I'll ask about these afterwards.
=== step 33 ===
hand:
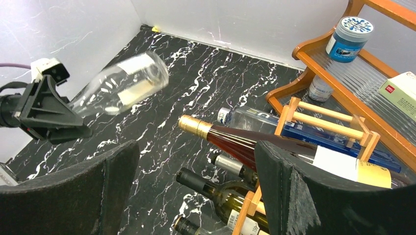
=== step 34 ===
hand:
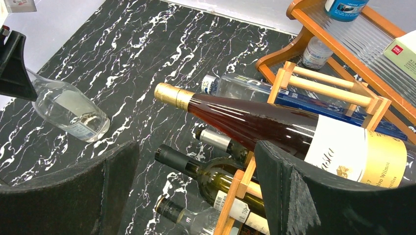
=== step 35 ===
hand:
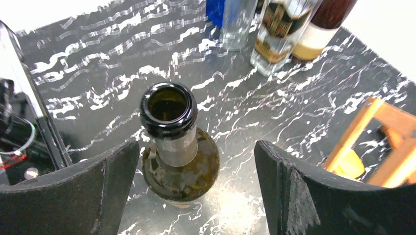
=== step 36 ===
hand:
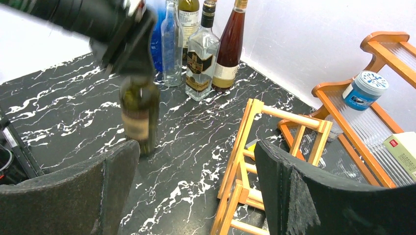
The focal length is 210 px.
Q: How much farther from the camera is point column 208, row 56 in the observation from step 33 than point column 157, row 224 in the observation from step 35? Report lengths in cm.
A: 42.9 centimetres
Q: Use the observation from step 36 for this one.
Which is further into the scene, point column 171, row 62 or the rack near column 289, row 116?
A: point column 171, row 62
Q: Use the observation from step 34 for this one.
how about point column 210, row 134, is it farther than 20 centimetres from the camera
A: yep
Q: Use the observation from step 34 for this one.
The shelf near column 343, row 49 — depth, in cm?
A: 35.7 centimetres
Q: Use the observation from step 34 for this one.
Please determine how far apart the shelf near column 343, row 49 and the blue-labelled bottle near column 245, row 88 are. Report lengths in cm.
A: 18.3 centimetres
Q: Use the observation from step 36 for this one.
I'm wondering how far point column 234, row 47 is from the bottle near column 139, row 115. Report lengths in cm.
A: 33.4 centimetres
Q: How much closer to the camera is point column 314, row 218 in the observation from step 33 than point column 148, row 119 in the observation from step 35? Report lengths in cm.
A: 2.6 centimetres
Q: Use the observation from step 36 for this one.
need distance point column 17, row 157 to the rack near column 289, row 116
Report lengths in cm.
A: 58.3 centimetres
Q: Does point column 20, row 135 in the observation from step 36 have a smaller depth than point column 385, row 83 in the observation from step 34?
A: nope
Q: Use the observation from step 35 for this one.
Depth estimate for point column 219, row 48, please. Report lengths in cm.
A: 49.7 centimetres
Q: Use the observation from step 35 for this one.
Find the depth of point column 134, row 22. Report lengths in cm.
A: 51.9 centimetres
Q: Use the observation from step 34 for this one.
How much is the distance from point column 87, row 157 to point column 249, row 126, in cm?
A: 44.9 centimetres
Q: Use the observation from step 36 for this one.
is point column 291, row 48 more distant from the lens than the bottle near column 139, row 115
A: yep
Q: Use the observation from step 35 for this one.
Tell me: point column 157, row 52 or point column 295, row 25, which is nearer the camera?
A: point column 295, row 25
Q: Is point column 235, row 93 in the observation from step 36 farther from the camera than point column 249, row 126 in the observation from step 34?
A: yep
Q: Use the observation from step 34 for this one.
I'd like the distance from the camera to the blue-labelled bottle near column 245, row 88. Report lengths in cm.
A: 34.5 centimetres
